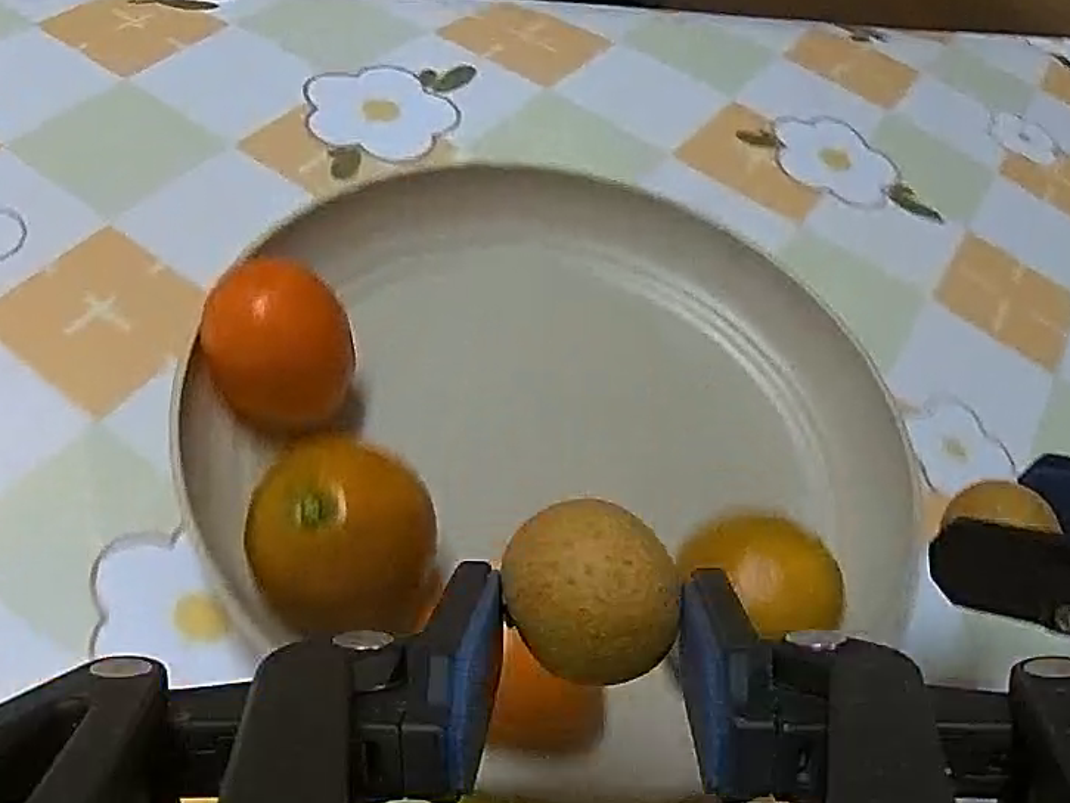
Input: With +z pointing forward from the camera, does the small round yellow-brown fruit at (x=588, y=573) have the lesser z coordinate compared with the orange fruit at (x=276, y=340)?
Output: Yes
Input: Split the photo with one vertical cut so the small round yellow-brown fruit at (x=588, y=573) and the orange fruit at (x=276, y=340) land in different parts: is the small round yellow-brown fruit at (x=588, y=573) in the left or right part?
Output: Right
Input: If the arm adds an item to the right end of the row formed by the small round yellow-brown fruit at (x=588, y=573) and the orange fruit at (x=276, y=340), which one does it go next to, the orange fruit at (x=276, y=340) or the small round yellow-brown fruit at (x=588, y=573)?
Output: The small round yellow-brown fruit
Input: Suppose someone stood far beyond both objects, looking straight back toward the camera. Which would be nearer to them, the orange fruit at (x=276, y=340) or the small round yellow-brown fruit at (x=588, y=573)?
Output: The orange fruit
